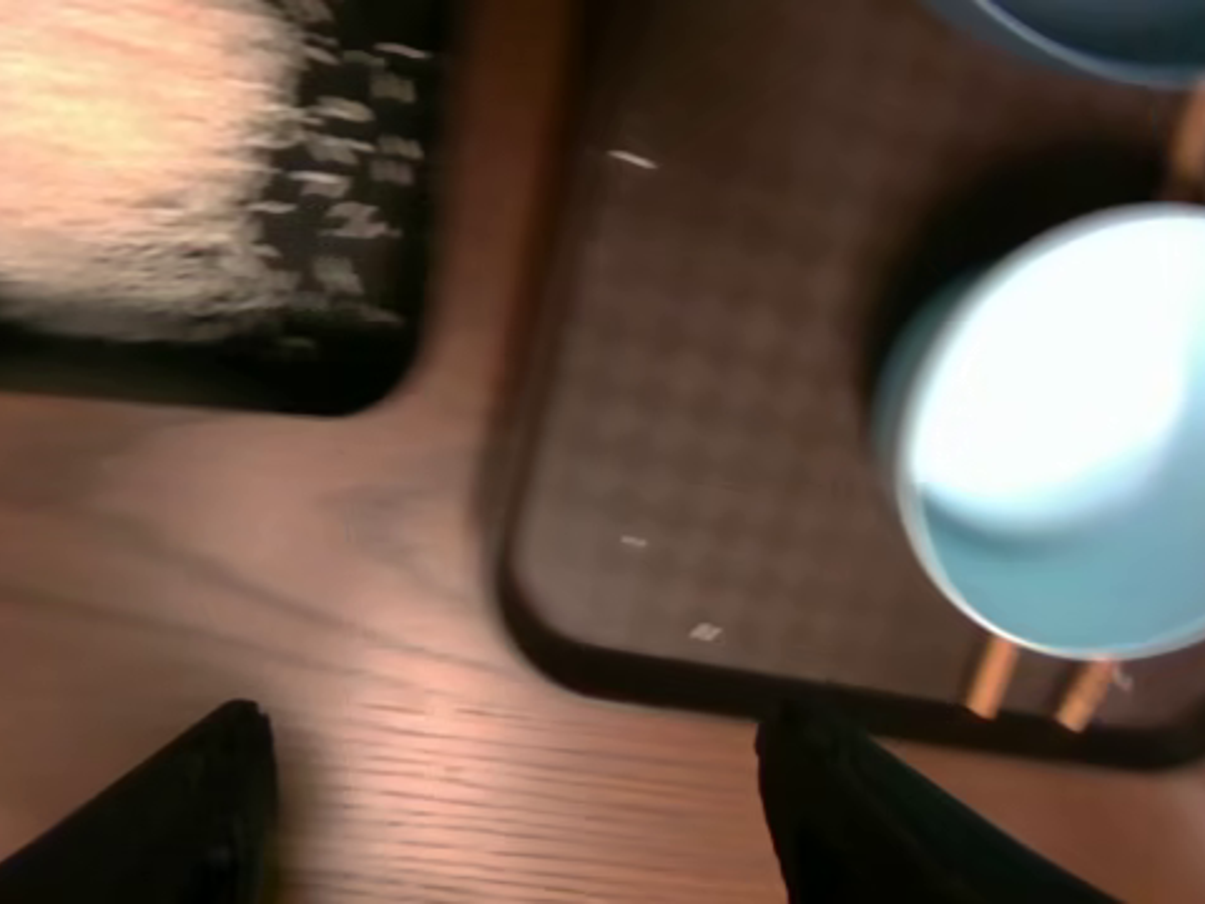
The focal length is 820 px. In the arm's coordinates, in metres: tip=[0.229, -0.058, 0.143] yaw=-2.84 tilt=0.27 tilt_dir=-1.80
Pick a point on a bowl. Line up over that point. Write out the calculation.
Bowl: pixel (1093, 413)
Spot straight below the gripper: (436, 450)
Gap right in the picture ≈ 0.211 m
Gap up in the picture ≈ 0.010 m
Picture right, in the arm's axes = (cos(yaw), sin(yaw)) = (cos(-2.84), sin(-2.84)) = (-0.955, -0.297)
Picture up, in the arm's axes = (-sin(yaw), cos(yaw)) = (0.297, -0.955)
Move = gap right · picture right + gap up · picture up = 0.211 · (-0.955, -0.297) + 0.010 · (0.297, -0.955) = (-0.199, -0.072) m
Target = tip + move = (0.229, -0.058) + (-0.199, -0.072) = (0.030, -0.130) m
Length of the move = √((-0.199)² + (-0.072)²) = 0.212 m
Already lined up (within 0.02 m)? 0.212 ≥ 0.02, so no
